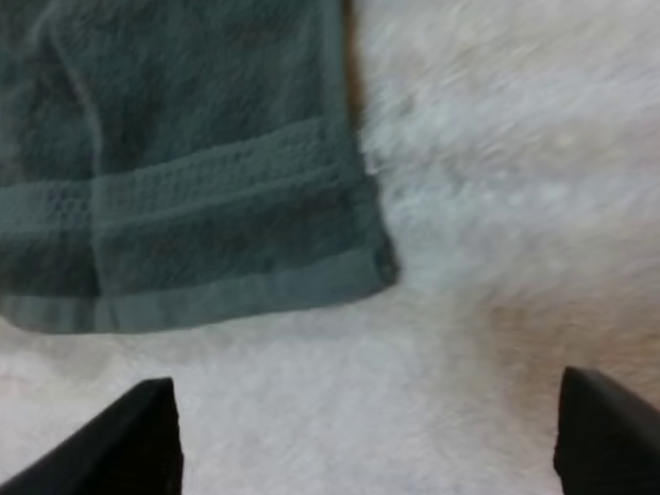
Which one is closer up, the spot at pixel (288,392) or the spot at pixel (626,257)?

the spot at pixel (626,257)

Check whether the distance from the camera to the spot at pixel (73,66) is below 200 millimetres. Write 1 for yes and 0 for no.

0

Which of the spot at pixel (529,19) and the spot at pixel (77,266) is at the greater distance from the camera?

the spot at pixel (77,266)

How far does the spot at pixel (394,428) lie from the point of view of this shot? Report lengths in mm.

about 241 millimetres

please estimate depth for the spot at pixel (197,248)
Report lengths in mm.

about 286 millimetres

